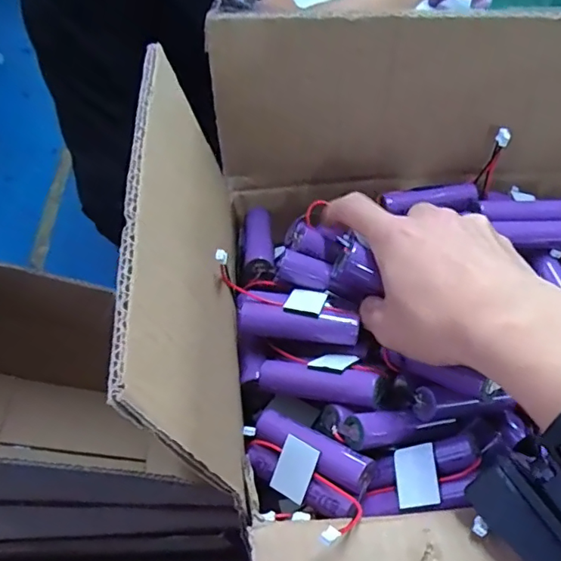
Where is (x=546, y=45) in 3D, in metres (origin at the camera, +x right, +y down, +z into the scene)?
(0.163, -0.142, 0.323)

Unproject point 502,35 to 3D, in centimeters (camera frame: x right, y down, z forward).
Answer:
(13.2, -14.4, 31.8)

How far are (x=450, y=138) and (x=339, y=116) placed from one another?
8.2cm

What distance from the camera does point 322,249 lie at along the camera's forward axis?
32.1 cm

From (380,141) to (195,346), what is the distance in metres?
0.212

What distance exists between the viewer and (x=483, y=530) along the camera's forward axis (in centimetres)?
20.1

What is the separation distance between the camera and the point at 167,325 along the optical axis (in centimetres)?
19.6

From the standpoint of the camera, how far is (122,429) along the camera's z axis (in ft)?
2.588

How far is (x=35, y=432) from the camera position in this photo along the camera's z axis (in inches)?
29.56

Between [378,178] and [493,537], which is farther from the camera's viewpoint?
[378,178]

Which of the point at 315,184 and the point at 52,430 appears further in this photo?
the point at 52,430

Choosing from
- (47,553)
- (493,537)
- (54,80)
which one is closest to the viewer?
(493,537)

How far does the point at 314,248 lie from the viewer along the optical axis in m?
0.319

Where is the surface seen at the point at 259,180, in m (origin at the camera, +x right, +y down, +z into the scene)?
(-0.013, -0.066, 0.370)

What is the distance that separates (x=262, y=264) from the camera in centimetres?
33.1

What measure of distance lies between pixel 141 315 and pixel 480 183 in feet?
0.919

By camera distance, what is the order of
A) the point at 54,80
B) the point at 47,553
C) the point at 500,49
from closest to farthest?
the point at 500,49
the point at 47,553
the point at 54,80

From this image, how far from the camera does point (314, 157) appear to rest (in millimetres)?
359

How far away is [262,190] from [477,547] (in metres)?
0.263

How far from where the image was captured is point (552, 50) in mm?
326

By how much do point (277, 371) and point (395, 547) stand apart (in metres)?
0.109

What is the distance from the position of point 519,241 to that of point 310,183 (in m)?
0.145

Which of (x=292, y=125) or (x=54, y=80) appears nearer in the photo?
(x=292, y=125)
